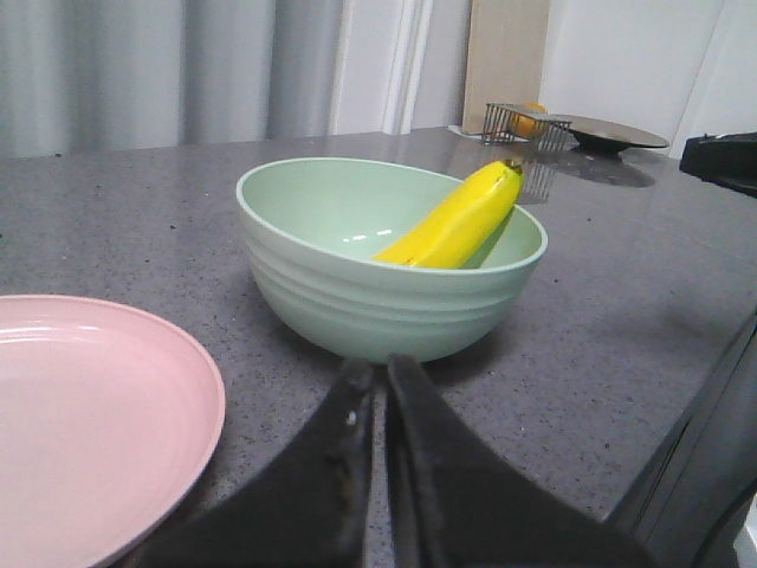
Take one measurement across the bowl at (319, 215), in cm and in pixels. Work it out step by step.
Actual span: about 16.3 cm
Edges: (243, 236), (521, 289)
Apparent span = sqrt((521 - 243)^2 + (289 - 236)^2) = 283 px
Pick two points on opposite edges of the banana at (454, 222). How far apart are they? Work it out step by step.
Actual span: about 4.2 cm
Edges: (439, 204), (476, 249)
Apparent span = sqrt((476 - 439)^2 + (249 - 204)^2) = 58 px
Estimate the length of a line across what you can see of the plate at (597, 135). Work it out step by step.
Actual span: about 18.4 cm
Edges: (569, 130), (665, 146)
Apparent span = sqrt((665 - 569)^2 + (146 - 130)^2) = 97 px
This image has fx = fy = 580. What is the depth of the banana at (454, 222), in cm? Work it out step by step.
Distance from the camera = focal length * actual span / apparent span = 580 * 4.2 / 58 = 42.0 cm
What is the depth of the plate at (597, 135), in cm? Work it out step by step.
Distance from the camera = focal length * actual span / apparent span = 580 * 18.4 / 97 = 110.0 cm
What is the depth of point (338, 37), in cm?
86.6
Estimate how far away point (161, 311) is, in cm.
38.5
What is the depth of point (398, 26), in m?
0.933
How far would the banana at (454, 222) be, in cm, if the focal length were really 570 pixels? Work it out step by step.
Distance from the camera = focal length * actual span / apparent span = 570 * 4.2 / 58 = 41.3 cm
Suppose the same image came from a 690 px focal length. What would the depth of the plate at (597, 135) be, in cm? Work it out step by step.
Distance from the camera = focal length * actual span / apparent span = 690 * 18.4 / 97 = 130.9 cm
